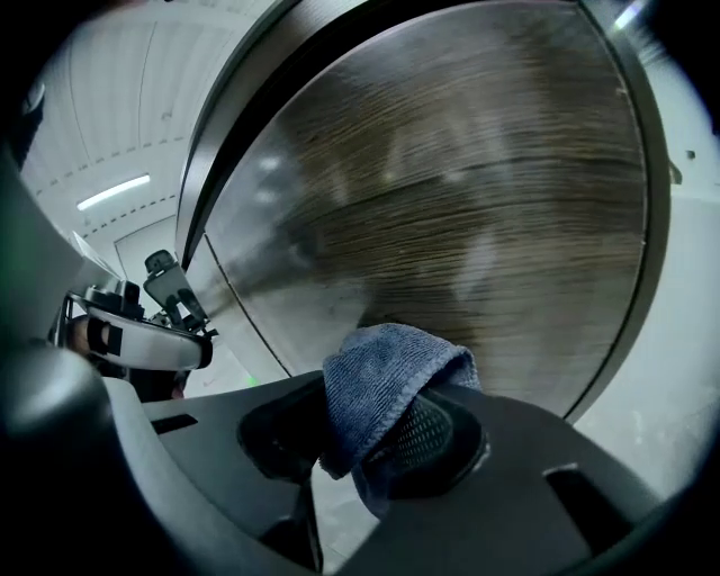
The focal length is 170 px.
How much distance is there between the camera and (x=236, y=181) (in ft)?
0.348

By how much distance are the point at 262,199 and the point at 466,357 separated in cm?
16.0

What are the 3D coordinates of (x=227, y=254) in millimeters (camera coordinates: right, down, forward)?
(-153, -38, 166)

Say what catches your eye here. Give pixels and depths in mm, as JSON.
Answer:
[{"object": "door", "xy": [450, 203], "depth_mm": 58}, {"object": "folded blue cloth", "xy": [383, 361], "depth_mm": 75}]

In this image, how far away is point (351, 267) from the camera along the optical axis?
94 millimetres

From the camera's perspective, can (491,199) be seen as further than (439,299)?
No

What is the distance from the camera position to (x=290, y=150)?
0.248ft

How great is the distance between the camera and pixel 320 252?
3.92 inches

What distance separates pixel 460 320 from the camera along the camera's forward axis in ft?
0.258

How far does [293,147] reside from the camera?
0.074 metres

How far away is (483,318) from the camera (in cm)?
7.3

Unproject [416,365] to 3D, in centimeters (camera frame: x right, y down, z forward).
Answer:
(2.5, 3.4, 7.0)

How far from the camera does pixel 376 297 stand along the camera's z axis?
0.097m

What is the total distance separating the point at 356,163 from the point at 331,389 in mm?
105

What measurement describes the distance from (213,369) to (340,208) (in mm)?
1786

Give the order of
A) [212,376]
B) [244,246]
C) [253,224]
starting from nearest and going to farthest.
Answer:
1. [253,224]
2. [244,246]
3. [212,376]

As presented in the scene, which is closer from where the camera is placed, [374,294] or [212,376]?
[374,294]

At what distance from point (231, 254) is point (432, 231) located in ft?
0.653
